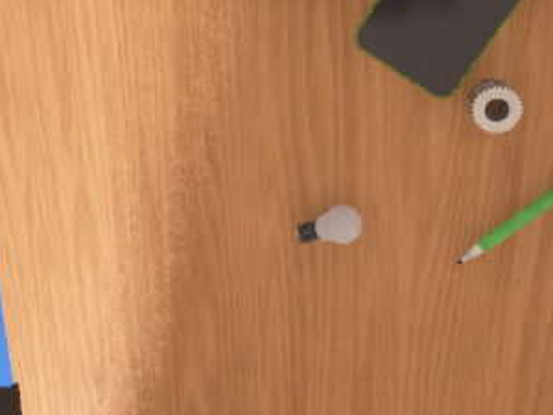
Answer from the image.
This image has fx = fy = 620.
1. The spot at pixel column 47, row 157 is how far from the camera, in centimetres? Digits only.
43.2
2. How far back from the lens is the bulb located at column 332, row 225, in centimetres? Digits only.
39.2
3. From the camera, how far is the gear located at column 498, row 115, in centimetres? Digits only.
35.5
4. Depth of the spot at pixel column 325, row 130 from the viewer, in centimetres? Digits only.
38.9
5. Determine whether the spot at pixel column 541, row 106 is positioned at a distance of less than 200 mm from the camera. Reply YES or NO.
NO
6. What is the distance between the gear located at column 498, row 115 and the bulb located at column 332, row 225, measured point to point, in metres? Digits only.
0.122
